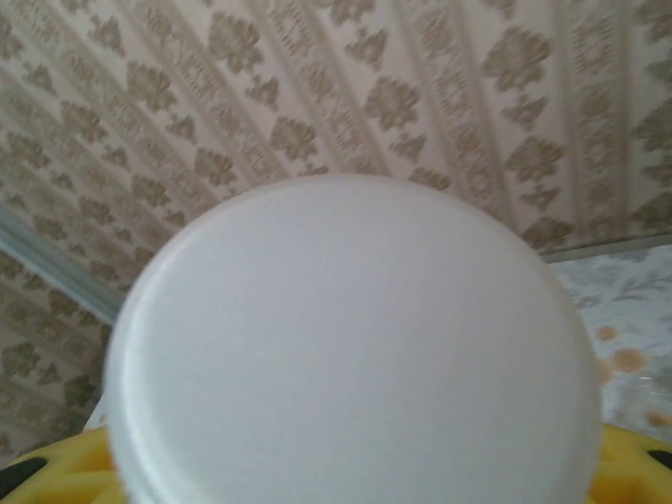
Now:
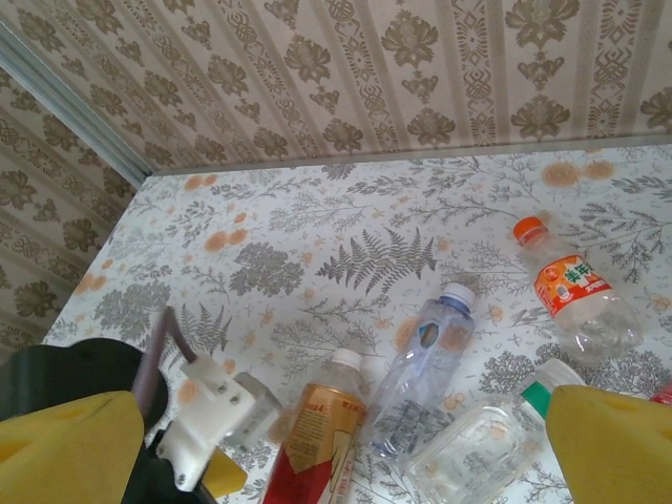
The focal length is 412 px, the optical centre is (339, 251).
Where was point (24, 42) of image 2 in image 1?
[37, 237]
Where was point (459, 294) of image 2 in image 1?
hidden
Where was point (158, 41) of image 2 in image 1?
[144, 227]
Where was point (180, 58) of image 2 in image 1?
[162, 236]
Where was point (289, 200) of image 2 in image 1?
hidden
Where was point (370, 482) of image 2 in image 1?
out of view
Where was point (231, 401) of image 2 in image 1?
out of view
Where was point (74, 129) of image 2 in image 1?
[74, 297]
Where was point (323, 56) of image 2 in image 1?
hidden
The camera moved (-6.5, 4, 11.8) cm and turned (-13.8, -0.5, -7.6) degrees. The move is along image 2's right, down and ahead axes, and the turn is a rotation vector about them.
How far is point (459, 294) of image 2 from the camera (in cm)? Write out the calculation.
Same point in image 1: hidden, so can't triangulate
Depth: about 41.4 cm
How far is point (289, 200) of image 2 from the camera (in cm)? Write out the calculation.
Same point in image 1: hidden, so can't triangulate
Depth: about 65.0 cm
